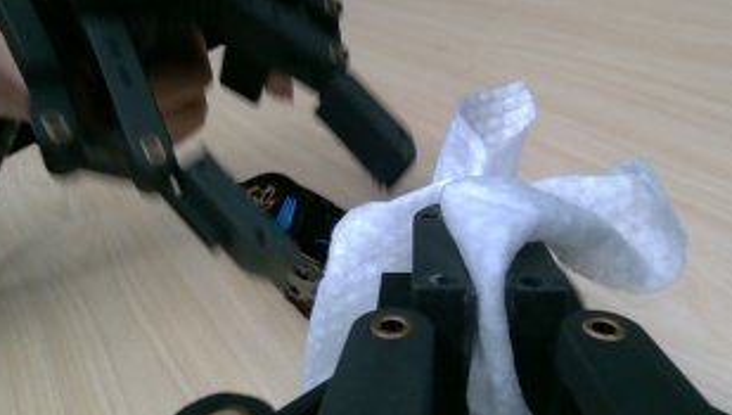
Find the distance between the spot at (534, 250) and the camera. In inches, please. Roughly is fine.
approx. 3 inches

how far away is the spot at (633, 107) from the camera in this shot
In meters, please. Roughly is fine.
approx. 0.27 meters

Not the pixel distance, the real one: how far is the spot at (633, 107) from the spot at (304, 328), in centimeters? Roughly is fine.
approx. 21 centimeters

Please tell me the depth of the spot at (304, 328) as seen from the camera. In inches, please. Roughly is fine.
approx. 9 inches

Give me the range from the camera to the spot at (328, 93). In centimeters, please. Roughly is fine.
approx. 18 centimeters

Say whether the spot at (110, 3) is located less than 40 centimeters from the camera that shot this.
yep

